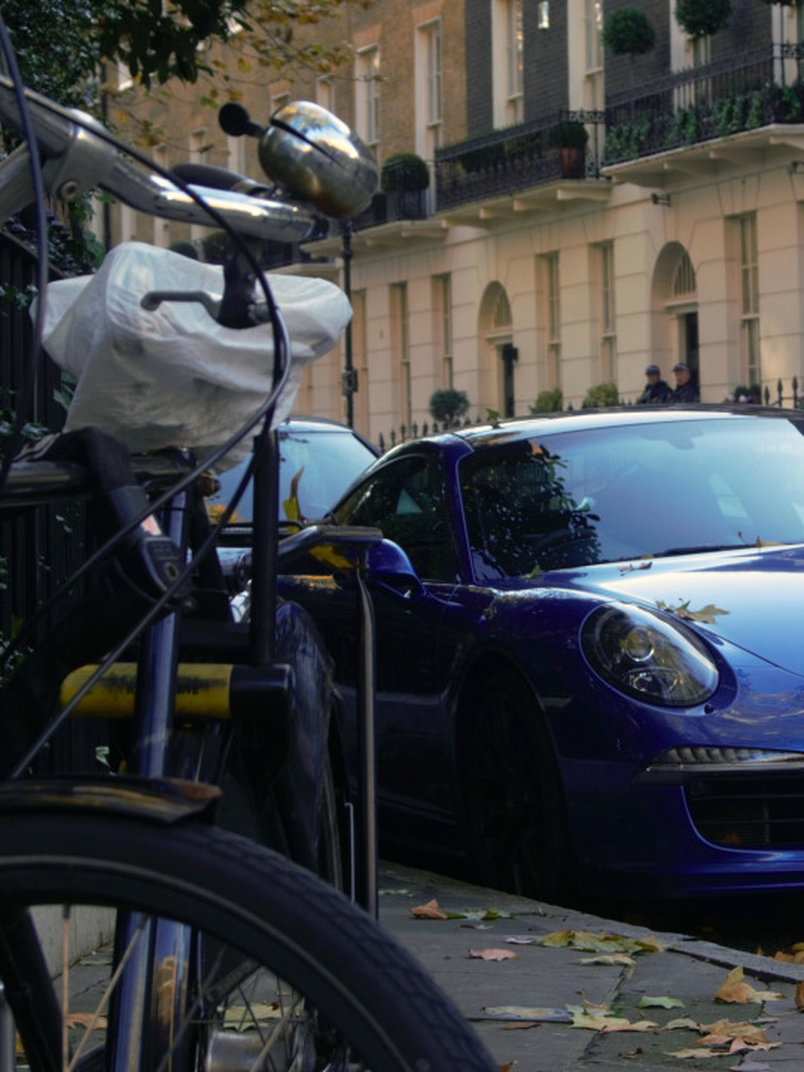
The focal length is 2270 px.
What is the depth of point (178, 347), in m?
2.645
